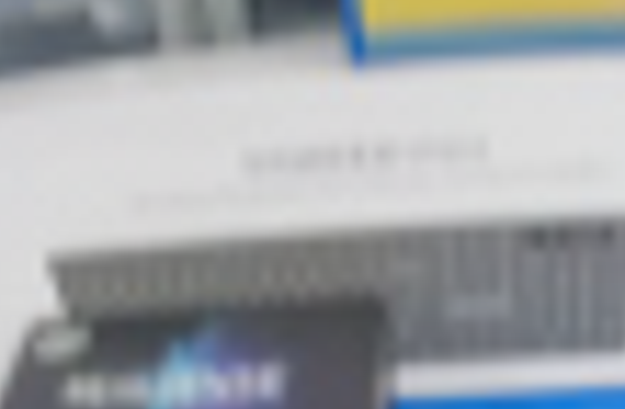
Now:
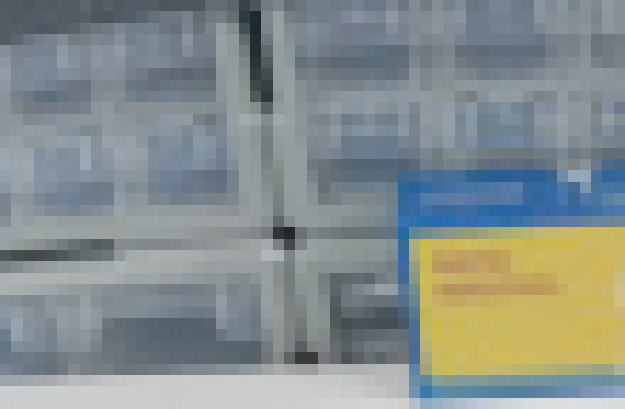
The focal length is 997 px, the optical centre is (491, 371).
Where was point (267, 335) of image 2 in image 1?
[159, 24]
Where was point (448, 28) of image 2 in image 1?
out of view
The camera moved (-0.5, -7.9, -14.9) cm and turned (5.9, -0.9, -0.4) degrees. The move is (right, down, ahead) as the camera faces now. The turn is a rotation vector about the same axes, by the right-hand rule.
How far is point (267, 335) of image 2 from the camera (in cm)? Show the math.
Same point in image 1: (159, 24)
Lens distortion: too large to triangulate
Estimated depth ≈ 51.5 cm
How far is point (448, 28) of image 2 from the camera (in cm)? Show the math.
Same point in image 1: out of view, so can't triangulate
Estimated depth ≈ 42.6 cm
